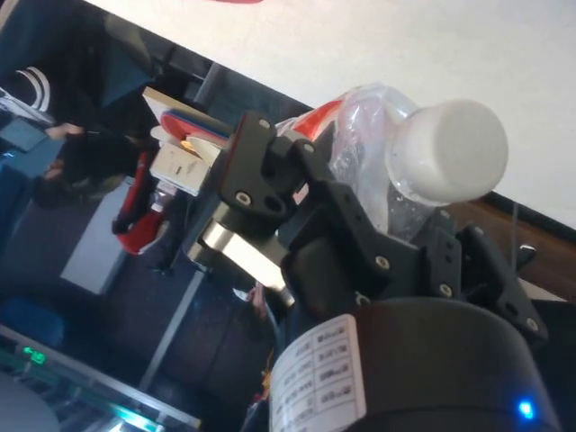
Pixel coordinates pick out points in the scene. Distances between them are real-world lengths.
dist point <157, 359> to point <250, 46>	4.70 m.
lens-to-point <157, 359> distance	4.96 m.
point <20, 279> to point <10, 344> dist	0.59 m.
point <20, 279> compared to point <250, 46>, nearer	Point <250, 46>.
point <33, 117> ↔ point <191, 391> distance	2.99 m.
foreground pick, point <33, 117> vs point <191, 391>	Point <33, 117>.
